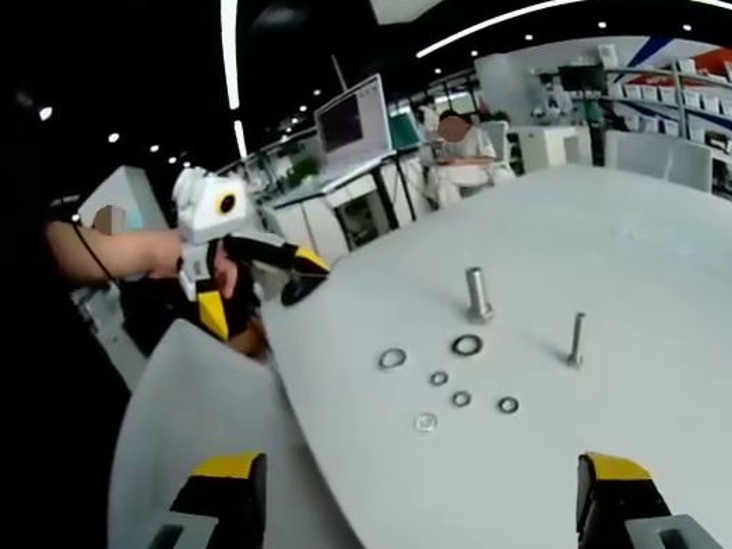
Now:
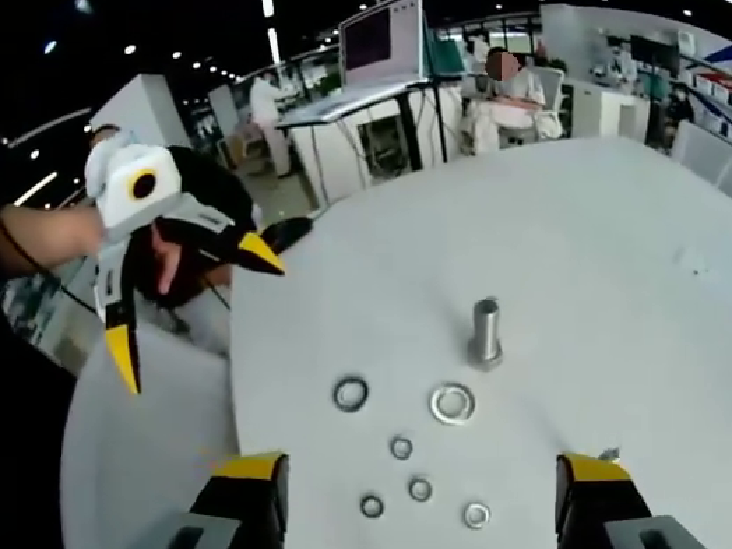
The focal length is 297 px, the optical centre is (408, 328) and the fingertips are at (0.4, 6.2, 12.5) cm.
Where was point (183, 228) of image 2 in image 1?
[248, 244]
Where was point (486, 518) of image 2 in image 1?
[516, 407]
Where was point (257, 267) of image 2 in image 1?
[310, 271]
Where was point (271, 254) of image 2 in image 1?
[322, 265]
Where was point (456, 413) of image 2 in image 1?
[472, 351]
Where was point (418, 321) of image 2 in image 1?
[430, 308]
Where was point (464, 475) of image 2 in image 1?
[489, 383]
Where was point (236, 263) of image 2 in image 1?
[294, 272]
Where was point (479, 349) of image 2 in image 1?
[477, 309]
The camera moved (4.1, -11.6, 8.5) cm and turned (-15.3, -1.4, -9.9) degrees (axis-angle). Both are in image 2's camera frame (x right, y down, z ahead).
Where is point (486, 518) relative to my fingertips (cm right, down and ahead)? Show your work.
Same point in image 1: (516, 407)
Lens distortion: too large to triangulate
Depth ≈ 17.0 cm
Right of the camera ≈ 5.5 cm
Down from the camera ≈ 13.2 cm
Offset = (right, down, depth) - fingertips = (5.5, 13.2, 17.0) - (0.4, 6.2, 12.5) = (5.1, 7.0, 4.5) cm
Between the fingers? no
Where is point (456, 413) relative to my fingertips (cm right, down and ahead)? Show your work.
Same point in image 1: (472, 351)
Lens distortion: small
Without the rotation = (472, 351) rotated by (15.3, 1.4, 9.9) degrees = (482, 283)
Disparity in y = 283 - 413 = -130 px
Pixels from centre = 283 - 328 = -45 px
Depth = (focal length × move down - pixels from centre × move ahead) / disparity = (297 × (-11.6) - (-45) × 8.5) / (-130) = (-3445.2 - (-382.5)) / (-130) = -3062.7 / (-130) = 23.6 cm
Right of the camera ≈ 4.0 cm
Down from the camera ≈ 7.0 cm
Offset = (right, down, depth) - fingertips = (4.0, 7.0, 23.6) - (0.4, 6.2, 12.5) = (3.6, 0.8, 11.1) cm
Between the fingers? no
